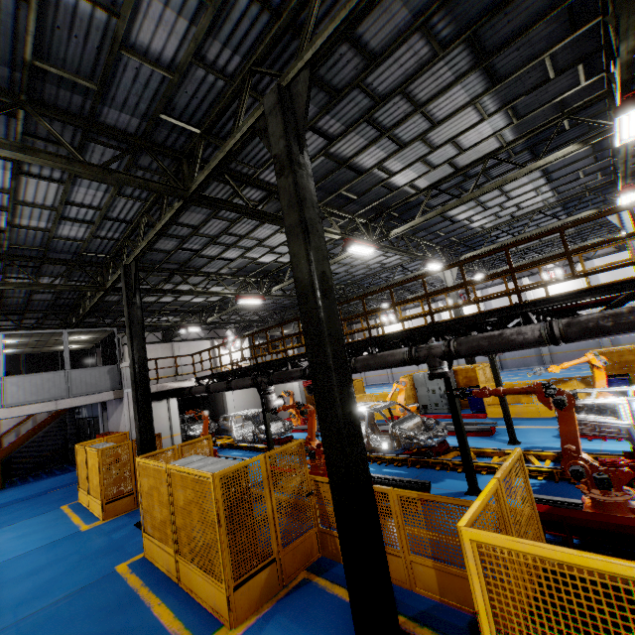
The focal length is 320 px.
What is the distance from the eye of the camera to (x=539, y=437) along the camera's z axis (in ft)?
35.0

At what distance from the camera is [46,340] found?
1523 cm

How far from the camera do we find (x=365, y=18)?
209 inches

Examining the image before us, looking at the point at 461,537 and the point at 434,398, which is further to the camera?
the point at 434,398

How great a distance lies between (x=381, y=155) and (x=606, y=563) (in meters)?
9.41

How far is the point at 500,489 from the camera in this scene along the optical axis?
3166 mm

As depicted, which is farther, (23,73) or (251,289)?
(251,289)

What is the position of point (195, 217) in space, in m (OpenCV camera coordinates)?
(-4.06, -3.33, 10.59)

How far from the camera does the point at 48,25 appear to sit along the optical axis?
4613 mm

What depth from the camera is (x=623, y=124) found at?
7.06 m

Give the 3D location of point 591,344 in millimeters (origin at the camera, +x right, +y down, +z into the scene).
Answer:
(22128, 2201, 25609)

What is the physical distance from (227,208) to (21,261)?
8523 millimetres

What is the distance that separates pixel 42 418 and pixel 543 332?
2861cm

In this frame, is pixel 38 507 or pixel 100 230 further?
pixel 38 507

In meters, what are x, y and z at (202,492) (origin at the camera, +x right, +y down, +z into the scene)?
(-1.97, 3.02, 5.47)

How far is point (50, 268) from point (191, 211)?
689cm

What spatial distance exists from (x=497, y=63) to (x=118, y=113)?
7.83m

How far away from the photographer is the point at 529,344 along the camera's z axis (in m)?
6.35

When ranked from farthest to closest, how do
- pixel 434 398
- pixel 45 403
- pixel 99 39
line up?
pixel 434 398 > pixel 45 403 > pixel 99 39

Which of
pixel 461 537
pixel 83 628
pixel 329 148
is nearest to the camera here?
pixel 461 537

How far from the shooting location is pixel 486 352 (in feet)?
22.7

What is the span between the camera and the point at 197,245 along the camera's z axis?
41.7 feet

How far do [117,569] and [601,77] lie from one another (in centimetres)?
1611
